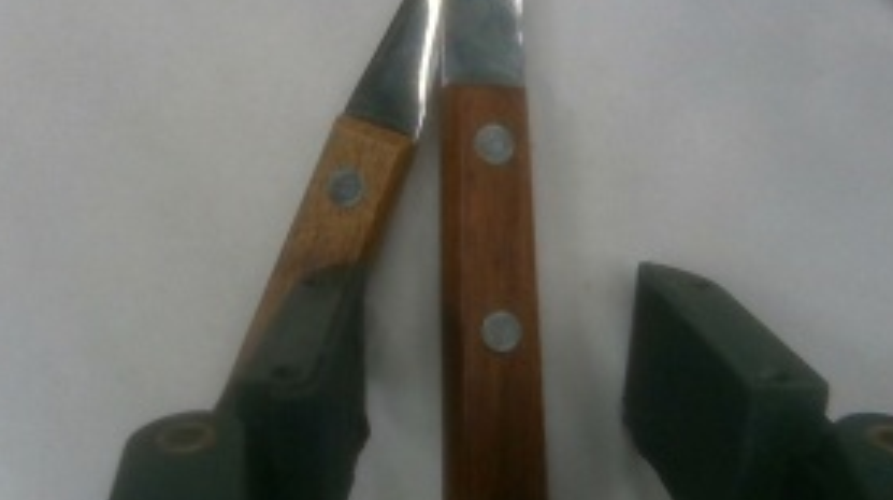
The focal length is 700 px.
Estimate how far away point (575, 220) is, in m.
0.113
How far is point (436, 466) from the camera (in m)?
0.112
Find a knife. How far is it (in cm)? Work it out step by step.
Location: (485, 301)
Endpoints: (443, 268), (533, 267)
Span in the image = √((533 − 443)² + (268 − 267)²) = 90 px
Actual span ≈ 1.3 cm
Distance = focal length × actual span ÷ span in the image = 700 × 1.3 ÷ 90 = 10.1 cm
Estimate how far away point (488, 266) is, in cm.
10.2
